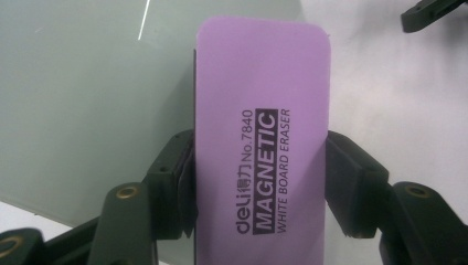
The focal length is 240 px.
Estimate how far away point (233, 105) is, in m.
0.078
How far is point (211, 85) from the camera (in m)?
0.077
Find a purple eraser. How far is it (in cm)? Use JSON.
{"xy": [264, 57], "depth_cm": 7.9}
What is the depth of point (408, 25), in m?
0.207
